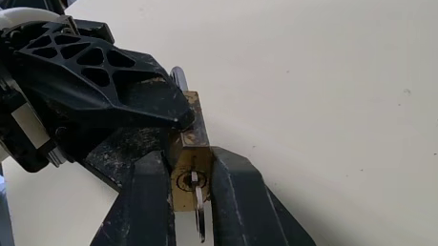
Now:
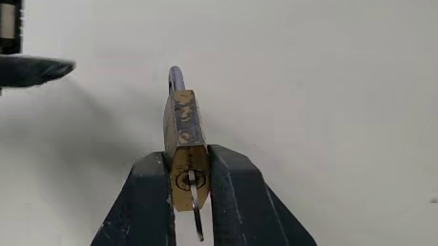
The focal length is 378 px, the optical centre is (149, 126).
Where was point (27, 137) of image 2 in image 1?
hidden
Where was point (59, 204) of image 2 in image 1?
hidden
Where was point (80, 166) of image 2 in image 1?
hidden
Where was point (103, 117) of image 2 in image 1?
hidden
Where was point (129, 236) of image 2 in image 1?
on the gripper
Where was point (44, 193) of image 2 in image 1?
hidden
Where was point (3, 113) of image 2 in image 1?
hidden
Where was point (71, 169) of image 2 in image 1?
hidden
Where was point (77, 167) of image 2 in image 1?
hidden
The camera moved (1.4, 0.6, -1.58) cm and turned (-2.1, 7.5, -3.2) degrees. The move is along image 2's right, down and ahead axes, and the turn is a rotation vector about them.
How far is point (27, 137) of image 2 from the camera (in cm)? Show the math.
In image 1: hidden, so can't triangulate
Estimated depth: about 30.8 cm
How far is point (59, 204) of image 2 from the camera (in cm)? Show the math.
In image 1: hidden, so can't triangulate
Estimated depth: about 24.8 cm
